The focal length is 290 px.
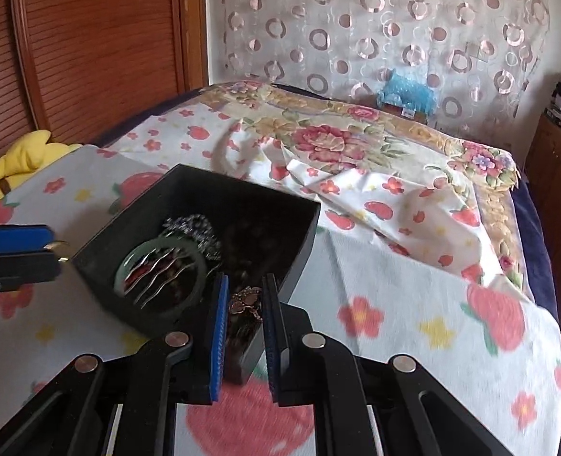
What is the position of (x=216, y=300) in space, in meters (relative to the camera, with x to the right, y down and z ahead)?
(-0.021, 0.025, 0.096)

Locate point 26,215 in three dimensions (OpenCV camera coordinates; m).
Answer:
(-0.301, -0.010, 0.256)

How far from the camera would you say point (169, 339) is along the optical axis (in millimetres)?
73

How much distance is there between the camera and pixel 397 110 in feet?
5.184

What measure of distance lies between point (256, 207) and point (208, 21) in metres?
2.252

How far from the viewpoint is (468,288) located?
0.227 m

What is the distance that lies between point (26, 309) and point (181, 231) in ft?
0.529

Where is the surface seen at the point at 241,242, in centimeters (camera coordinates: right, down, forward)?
(-3.1, 1.2, 23.5)

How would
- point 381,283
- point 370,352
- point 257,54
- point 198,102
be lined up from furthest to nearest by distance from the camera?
point 257,54
point 198,102
point 381,283
point 370,352

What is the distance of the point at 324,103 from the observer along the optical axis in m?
1.237

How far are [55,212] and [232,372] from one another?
0.276 metres

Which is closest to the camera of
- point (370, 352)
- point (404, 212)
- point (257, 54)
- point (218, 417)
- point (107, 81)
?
point (218, 417)

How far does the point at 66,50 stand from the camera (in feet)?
1.974

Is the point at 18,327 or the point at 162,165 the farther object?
the point at 162,165

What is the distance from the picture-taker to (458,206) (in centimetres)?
62.9

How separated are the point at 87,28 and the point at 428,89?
1.843 metres

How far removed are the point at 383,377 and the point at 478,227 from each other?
64.4cm

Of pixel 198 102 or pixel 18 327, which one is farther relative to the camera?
pixel 198 102

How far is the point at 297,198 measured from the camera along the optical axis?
0.210 metres

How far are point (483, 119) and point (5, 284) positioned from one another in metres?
2.142

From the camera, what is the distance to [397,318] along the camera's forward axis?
0.681ft

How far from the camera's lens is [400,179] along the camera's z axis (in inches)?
33.51

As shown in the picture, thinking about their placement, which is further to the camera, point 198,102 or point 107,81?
point 198,102
